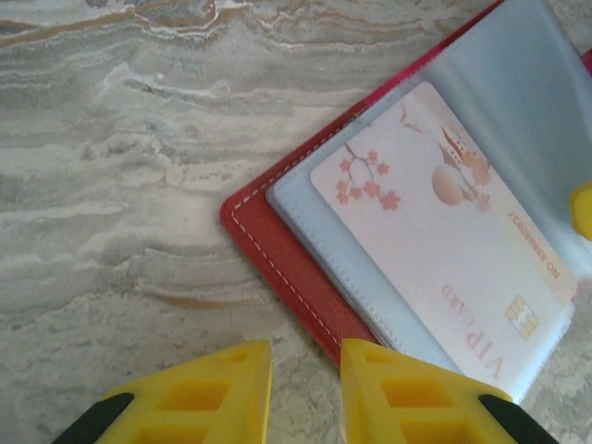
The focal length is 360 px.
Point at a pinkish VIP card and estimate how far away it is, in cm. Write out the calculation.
Position in the image: (412, 187)
Edges: (366, 127), (539, 348)
Size in the image = √((539 - 366)² + (348 - 127)²) = 281 px
Actual size ≈ 8.5 cm
Depth = focal length × actual size / size in the image = 360 × 8.5 / 281 = 10.9 cm
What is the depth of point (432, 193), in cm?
10.7
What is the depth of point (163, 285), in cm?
9.1
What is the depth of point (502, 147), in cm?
12.3
